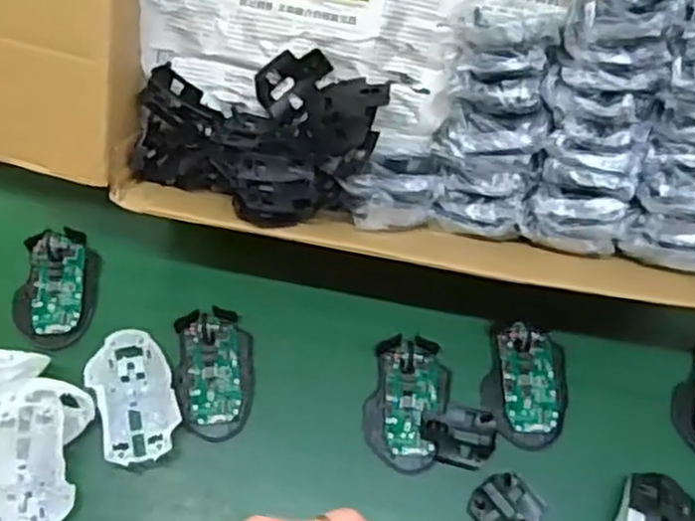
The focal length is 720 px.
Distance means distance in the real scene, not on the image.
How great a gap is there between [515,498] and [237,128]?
1.269 feet

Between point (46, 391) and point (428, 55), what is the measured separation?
0.42 meters

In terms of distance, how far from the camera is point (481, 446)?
0.62m

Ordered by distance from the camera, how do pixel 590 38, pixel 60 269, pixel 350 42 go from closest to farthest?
1. pixel 590 38
2. pixel 350 42
3. pixel 60 269

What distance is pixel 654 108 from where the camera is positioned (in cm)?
54.4

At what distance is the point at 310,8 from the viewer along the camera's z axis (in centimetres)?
57.6

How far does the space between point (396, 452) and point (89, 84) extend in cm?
38.4

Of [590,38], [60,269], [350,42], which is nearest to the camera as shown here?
[590,38]

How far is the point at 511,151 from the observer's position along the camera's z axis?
22.22 inches

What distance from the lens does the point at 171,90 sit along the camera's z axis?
0.58 meters

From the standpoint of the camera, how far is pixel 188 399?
0.62 meters

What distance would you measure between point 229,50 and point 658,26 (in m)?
0.32

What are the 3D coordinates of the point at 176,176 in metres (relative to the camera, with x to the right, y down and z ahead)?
(-0.140, -0.069, 0.582)

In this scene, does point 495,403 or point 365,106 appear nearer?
point 365,106

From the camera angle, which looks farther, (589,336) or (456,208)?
(589,336)

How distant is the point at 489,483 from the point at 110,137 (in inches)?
16.43

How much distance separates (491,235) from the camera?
1.928 feet

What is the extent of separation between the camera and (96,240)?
69.5cm

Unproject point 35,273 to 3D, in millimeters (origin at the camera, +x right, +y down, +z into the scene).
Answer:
(-290, 12, 659)

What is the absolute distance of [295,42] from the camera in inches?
22.88

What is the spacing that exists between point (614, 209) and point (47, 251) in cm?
49.7

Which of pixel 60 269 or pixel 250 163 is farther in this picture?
pixel 60 269

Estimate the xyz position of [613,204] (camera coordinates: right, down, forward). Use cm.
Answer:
(20.5, -4.3, 55.8)
